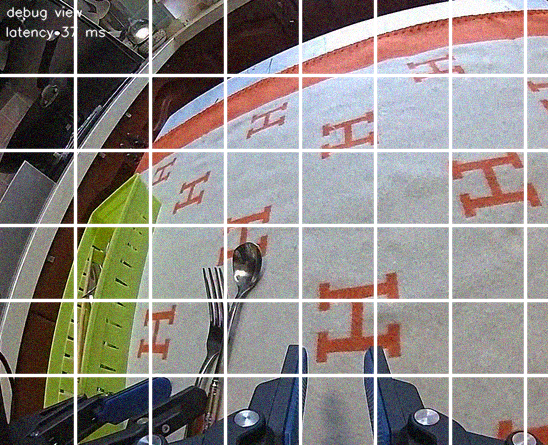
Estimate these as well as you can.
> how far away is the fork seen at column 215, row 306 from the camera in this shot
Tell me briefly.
Around 22.1 cm.
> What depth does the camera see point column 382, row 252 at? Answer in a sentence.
It's 17.0 cm away.
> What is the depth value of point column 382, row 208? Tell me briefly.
Around 18.7 cm.
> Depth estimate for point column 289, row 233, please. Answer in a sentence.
Its depth is about 21.9 cm.
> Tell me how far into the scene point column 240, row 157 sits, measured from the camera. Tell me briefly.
31.9 cm, roughly.
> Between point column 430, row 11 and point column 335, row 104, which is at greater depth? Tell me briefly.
Farther: point column 430, row 11
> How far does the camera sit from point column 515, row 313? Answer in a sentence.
It's roughly 11.1 cm from the lens.
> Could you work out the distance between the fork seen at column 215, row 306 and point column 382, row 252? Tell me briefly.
Just about 12.1 cm.
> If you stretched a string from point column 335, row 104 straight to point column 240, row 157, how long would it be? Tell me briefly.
roughly 10.5 cm
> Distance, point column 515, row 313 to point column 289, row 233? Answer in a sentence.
It's about 14.8 cm.
